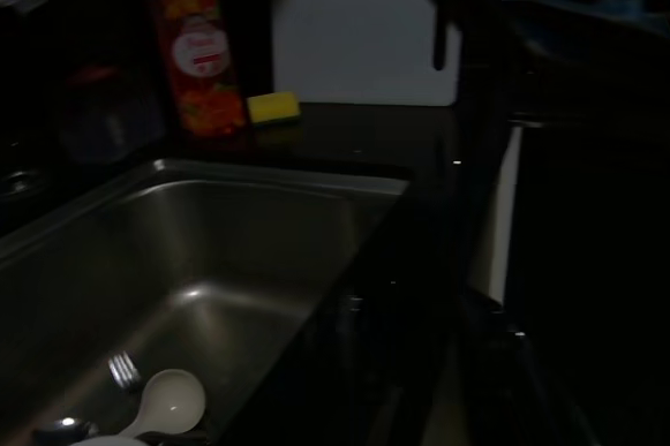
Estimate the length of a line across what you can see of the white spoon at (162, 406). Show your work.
Real size: about 6.7 cm
Endpoints: (141, 395), (195, 424)
Apparent size = sqrt((195 - 141)^2 + (424 - 395)^2) = 61 px
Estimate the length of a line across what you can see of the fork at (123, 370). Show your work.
Real size: about 5.3 cm
Endpoints: (115, 354), (134, 392)
Apparent size = sqrt((134 - 115)^2 + (392 - 354)^2) = 42 px
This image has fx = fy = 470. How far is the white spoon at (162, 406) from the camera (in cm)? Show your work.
Distance from the camera = focal length * real size / apparent size = 470 * 6.7 / 61 = 51.6 cm
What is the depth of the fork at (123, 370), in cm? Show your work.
Distance from the camera = focal length * real size / apparent size = 470 * 5.3 / 42 = 59.3 cm
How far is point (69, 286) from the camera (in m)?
0.523
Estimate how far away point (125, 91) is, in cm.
60.0
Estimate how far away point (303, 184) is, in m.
0.571
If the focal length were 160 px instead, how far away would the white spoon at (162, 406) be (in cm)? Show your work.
Distance from the camera = focal length * real size / apparent size = 160 * 6.7 / 61 = 17.6 cm
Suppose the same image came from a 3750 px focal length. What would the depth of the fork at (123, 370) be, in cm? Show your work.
Distance from the camera = focal length * real size / apparent size = 3750 * 5.3 / 42 = 473.2 cm
